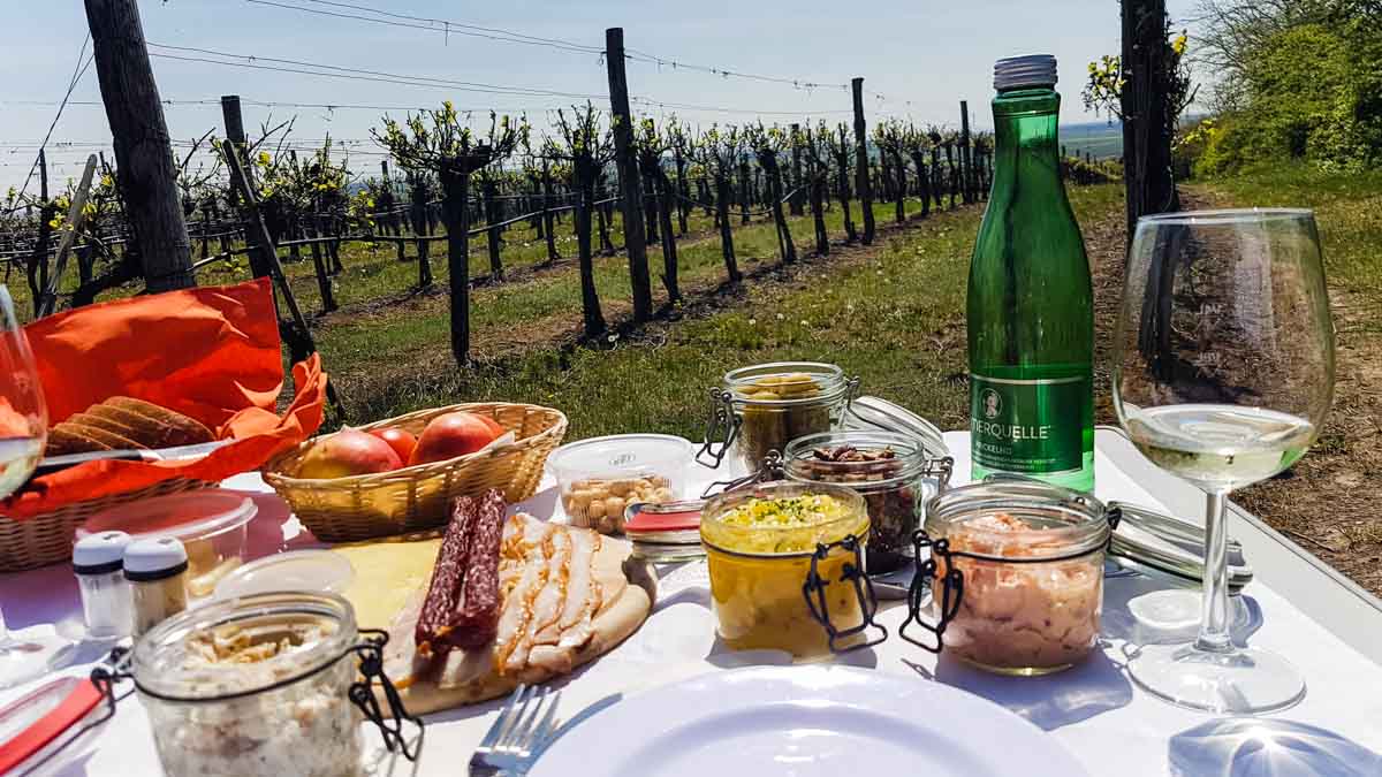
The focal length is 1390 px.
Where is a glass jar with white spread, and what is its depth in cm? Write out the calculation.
Position in the image: (256, 686)
Edge pixels: (139, 692), (386, 683)
Apparent size = sqrt((386 - 139)**2 + (692 - 683)**2) = 247 px
Actual size ~ 9.7 cm
Distance = focal length * actual size / apparent size = 1390 * 9.7 / 247 = 54.6 cm
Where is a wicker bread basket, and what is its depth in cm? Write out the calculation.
Position in the image: (422, 480)
Edge pixels: (295, 510), (566, 431)
Apparent size = sqrt((566 - 295)**2 + (510 - 431)**2) = 282 px
Actual size ~ 17.2 cm
Distance = focal length * actual size / apparent size = 1390 * 17.2 / 282 = 84.8 cm
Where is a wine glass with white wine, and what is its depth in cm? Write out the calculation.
Position in the image: (1224, 404)
Edge pixels: (1216, 710), (1229, 213)
Apparent size = sqrt((1229 - 1216)**2 + (710 - 213)**2) = 497 px
Actual size ~ 21.4 cm
Distance = focal length * actual size / apparent size = 1390 * 21.4 / 497 = 59.9 cm
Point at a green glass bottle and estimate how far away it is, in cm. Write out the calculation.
Position in the image: (1029, 296)
Edge pixels: (1024, 60), (1041, 479)
Apparent size = sqrt((1041 - 1024)**2 + (479 - 60)**2) = 419 px
Actual size ~ 24.8 cm
Distance = focal length * actual size / apparent size = 1390 * 24.8 / 419 = 82.3 cm
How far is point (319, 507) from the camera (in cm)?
83.6
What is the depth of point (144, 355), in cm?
97.9
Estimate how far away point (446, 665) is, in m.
0.637
